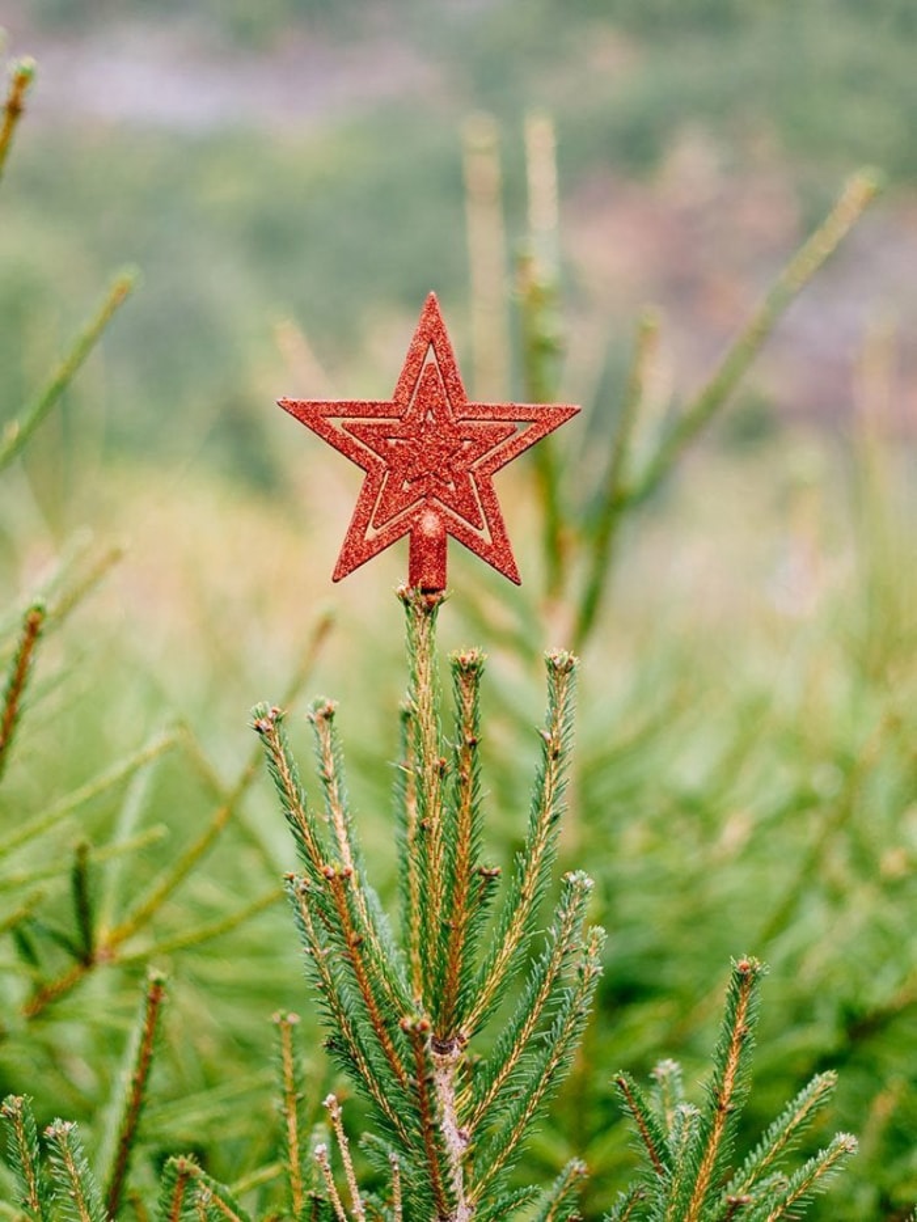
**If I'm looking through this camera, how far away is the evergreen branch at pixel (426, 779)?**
0.874 metres

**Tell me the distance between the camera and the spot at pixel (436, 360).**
0.965 metres

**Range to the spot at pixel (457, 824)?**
0.871 metres

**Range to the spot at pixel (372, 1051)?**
0.869 metres

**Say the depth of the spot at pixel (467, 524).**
0.969 metres

